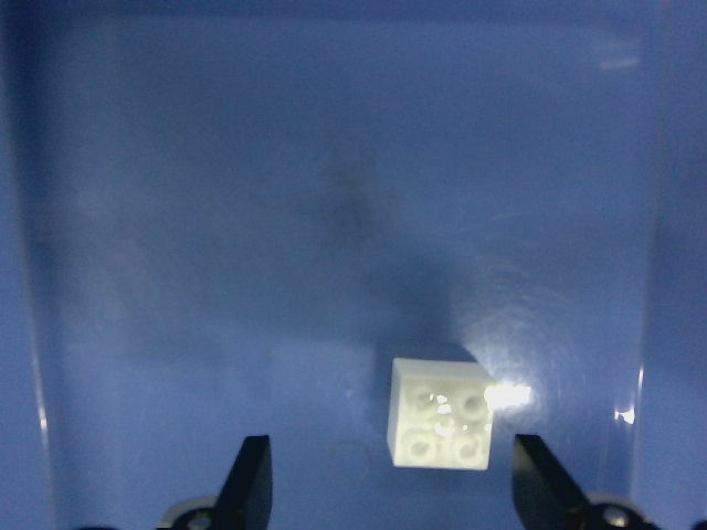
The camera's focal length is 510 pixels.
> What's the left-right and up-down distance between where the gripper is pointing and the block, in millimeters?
16 millimetres to the right / 4 millimetres up
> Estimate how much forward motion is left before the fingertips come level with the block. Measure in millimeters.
16 millimetres
